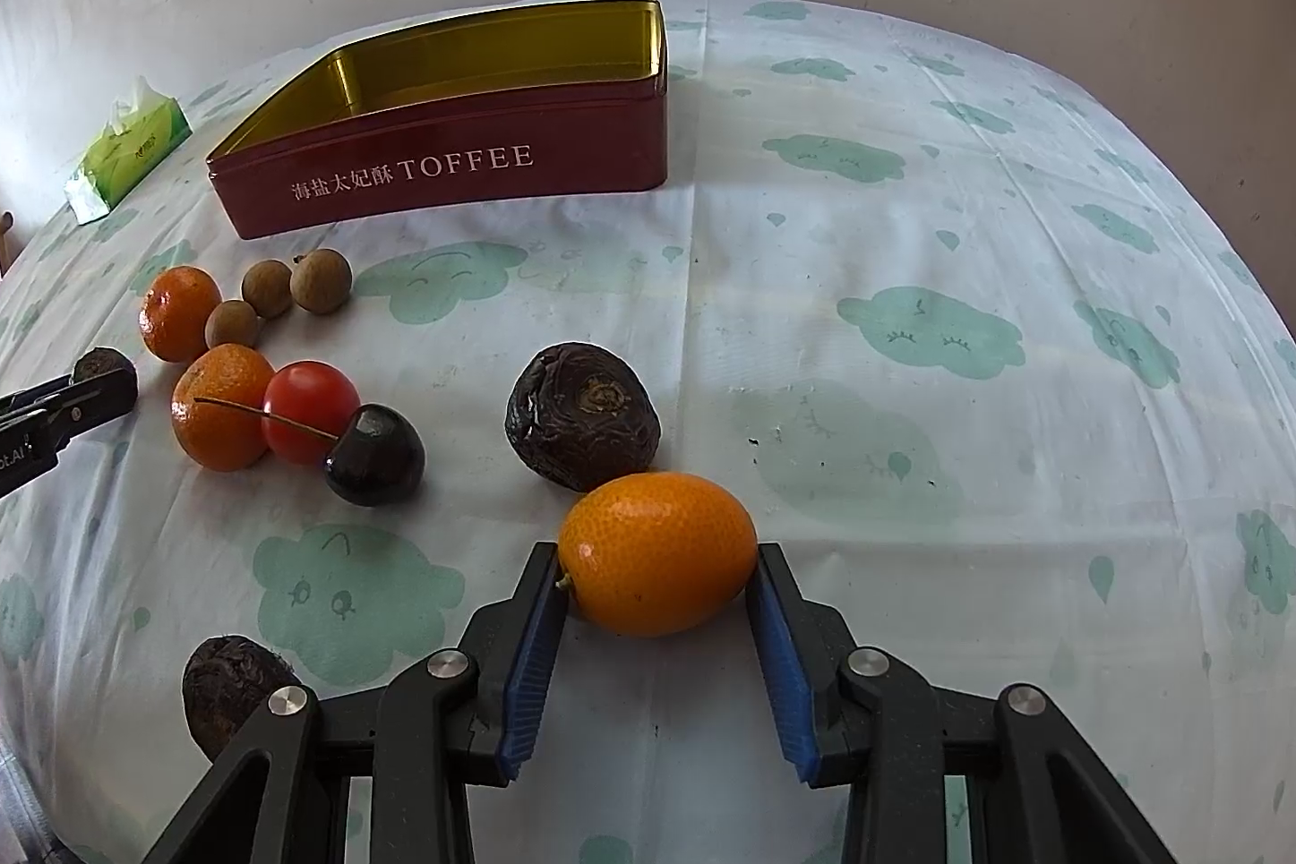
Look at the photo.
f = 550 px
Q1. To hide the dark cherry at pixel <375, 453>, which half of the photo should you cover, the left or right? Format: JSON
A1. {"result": "left"}

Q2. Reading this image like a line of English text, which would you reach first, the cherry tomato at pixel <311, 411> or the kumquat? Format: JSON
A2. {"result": "the cherry tomato"}

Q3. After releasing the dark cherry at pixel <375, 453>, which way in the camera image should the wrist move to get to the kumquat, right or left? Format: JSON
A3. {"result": "right"}

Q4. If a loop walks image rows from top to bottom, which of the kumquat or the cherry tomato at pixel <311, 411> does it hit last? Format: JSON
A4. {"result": "the kumquat"}

